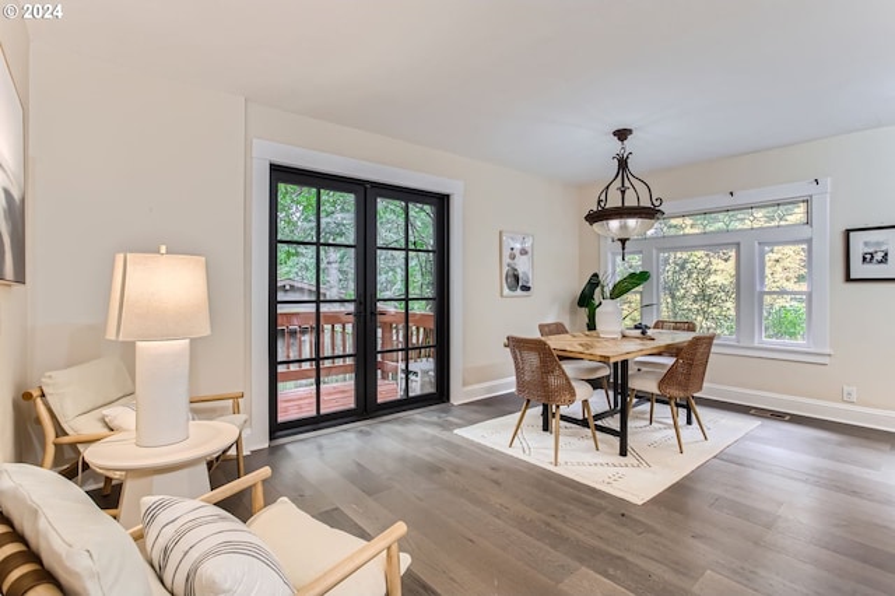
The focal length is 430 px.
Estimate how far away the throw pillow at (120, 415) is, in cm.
219.9
